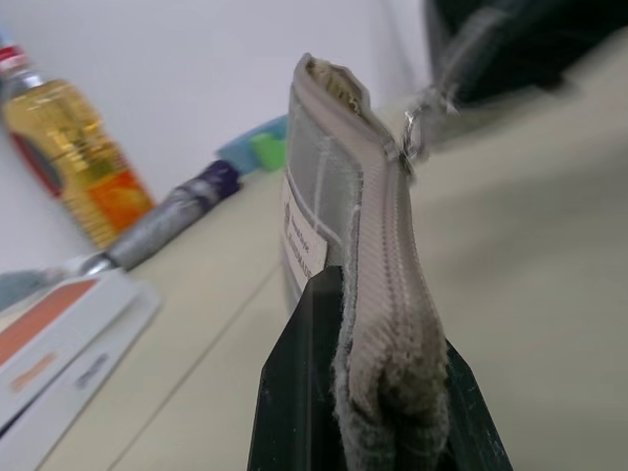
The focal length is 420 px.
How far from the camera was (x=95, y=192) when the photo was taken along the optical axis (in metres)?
0.53

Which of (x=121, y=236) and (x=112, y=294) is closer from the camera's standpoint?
(x=112, y=294)

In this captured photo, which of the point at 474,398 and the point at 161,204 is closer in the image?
the point at 474,398

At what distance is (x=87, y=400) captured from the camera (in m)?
0.28

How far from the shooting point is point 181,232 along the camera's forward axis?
541mm

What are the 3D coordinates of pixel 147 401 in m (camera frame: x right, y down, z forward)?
(-0.104, 0.103, 0.255)

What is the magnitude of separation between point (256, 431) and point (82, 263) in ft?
1.65

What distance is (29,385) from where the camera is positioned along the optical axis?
0.848 ft

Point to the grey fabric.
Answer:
[332, 188]

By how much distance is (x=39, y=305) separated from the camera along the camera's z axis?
13.31 inches

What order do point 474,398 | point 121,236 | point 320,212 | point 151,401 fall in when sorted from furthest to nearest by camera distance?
point 121,236
point 151,401
point 320,212
point 474,398

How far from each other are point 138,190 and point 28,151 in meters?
0.14

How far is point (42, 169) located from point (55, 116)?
0.07 metres

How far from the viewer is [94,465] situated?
0.734ft

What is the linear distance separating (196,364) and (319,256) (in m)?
0.19

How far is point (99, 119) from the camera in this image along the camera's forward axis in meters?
0.55

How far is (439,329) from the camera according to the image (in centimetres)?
6.0

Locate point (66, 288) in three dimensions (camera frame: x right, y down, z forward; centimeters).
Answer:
(-20.8, 4.5, 34.5)
